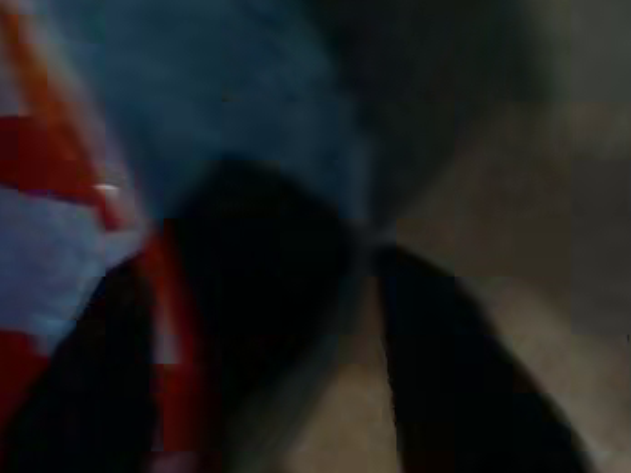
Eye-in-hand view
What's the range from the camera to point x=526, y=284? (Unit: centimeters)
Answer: 13.6 centimeters.
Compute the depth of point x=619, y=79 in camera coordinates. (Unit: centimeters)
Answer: 11.5 centimeters.
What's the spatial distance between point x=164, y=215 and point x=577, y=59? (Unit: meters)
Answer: 0.071 meters.
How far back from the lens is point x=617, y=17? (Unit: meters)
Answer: 0.112 meters.
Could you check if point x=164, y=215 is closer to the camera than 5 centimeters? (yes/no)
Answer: No.
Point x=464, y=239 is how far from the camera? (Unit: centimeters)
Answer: 14.1 centimeters.
